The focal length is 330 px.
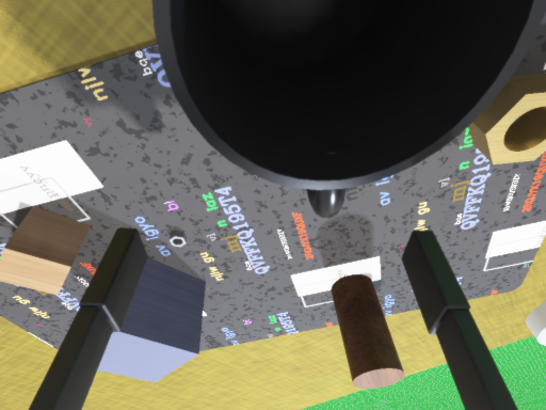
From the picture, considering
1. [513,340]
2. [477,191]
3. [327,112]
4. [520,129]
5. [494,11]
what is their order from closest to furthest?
[494,11]
[327,112]
[520,129]
[477,191]
[513,340]

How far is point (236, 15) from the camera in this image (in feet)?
0.431

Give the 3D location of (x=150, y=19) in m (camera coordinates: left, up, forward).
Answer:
(0.051, 0.077, 0.135)

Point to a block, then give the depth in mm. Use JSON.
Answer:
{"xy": [158, 325], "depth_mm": 208}

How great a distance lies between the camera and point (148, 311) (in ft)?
0.685

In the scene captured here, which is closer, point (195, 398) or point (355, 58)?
point (355, 58)

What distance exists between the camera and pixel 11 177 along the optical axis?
0.180 m

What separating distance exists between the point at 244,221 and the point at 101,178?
0.290 feet

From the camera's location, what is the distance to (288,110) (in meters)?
0.114

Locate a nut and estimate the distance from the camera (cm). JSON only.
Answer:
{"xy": [179, 240], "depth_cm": 22.2}

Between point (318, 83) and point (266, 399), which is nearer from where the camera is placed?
point (318, 83)

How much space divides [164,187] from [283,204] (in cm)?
7.3

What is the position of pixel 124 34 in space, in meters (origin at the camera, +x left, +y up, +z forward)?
(0.063, 0.072, 0.138)

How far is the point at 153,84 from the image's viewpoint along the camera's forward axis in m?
0.152

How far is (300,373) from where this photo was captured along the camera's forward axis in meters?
0.403

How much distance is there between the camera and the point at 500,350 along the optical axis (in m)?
1.992

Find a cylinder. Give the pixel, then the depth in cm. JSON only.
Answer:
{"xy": [365, 333], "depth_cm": 23.0}

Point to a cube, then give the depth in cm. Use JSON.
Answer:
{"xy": [42, 251], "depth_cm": 18.0}

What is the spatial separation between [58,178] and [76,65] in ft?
0.226

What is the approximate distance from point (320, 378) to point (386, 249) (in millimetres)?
258

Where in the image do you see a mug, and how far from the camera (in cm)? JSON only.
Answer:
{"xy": [338, 80], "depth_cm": 12.8}

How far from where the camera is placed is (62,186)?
0.186m
